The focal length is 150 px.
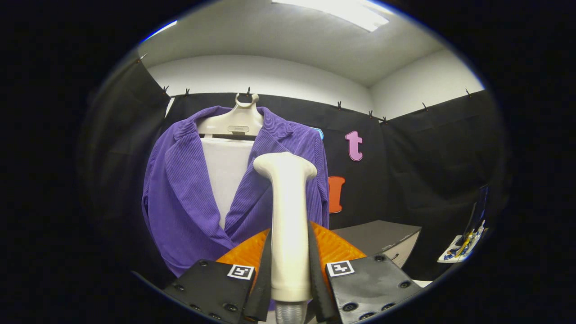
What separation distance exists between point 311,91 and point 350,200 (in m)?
1.46

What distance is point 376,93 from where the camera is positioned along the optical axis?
1.84m

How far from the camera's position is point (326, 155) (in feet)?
3.40

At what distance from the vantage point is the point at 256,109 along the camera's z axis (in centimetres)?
35.2

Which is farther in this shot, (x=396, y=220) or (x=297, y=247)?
(x=396, y=220)

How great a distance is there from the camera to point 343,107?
3.961ft

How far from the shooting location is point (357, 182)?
106.3 cm

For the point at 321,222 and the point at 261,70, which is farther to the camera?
the point at 261,70

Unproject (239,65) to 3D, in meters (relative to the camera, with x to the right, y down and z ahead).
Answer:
(-0.643, -1.439, 1.290)

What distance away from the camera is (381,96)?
1.74m

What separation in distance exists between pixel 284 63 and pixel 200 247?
2.27m

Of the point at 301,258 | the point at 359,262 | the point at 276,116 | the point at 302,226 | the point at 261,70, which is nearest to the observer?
the point at 359,262

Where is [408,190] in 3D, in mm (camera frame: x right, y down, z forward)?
(1028, 226, 991)

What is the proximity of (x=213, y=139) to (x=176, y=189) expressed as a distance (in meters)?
0.15

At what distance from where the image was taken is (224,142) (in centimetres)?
28.3

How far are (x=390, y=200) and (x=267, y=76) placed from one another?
2009 millimetres

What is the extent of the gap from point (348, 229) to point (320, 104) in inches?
43.17

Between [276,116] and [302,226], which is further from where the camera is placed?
[276,116]

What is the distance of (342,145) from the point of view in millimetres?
1080

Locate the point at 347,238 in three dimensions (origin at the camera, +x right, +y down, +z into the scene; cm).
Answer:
(23.3, 33.9, 52.1)

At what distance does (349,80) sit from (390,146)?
5.060 feet

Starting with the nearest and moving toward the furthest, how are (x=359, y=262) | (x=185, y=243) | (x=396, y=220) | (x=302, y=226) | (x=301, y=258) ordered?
(x=359, y=262) < (x=301, y=258) < (x=302, y=226) < (x=185, y=243) < (x=396, y=220)

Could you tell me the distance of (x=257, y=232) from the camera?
0.801 feet
